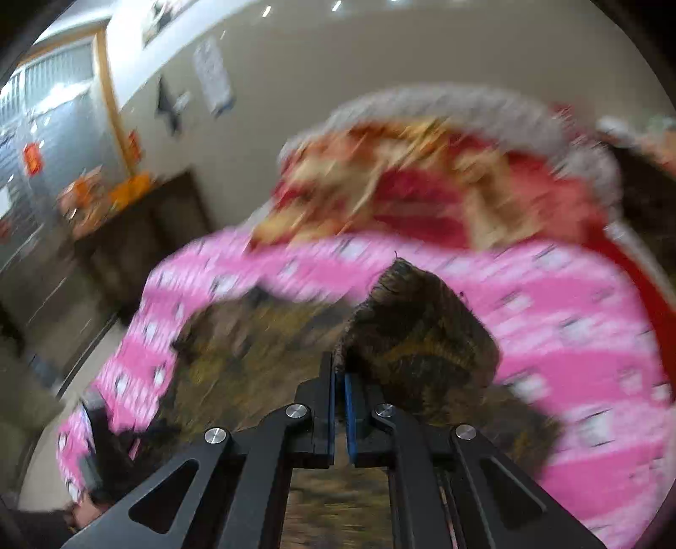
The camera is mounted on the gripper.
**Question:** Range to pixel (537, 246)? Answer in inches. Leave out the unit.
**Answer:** 13.3

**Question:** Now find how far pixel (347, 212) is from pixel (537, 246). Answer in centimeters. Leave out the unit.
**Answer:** 47.7

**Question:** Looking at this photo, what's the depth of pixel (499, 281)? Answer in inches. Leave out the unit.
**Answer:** 13.8

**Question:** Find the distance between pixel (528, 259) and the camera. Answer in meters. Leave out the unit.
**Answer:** 0.341

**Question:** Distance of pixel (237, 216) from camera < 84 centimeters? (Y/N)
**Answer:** N

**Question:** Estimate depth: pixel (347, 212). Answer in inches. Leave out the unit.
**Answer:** 26.5

